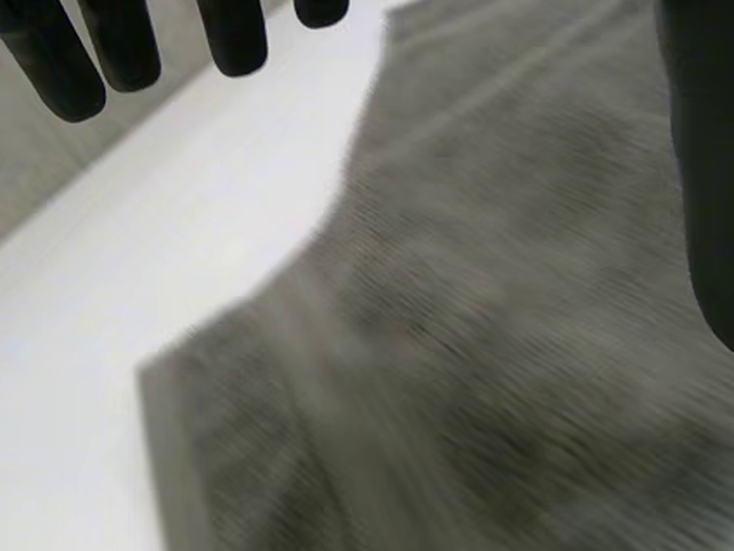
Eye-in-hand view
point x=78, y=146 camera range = 70.7 centimetres
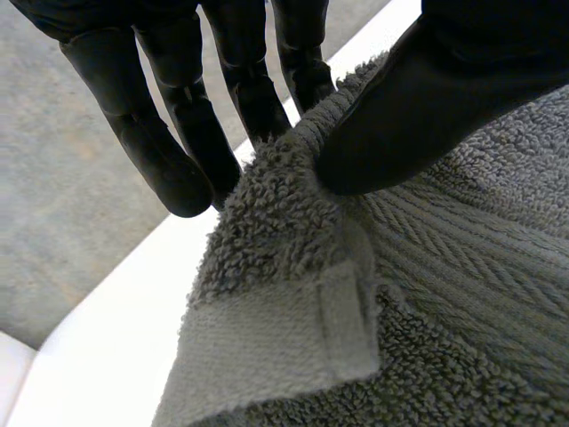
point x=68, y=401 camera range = 31.0 centimetres
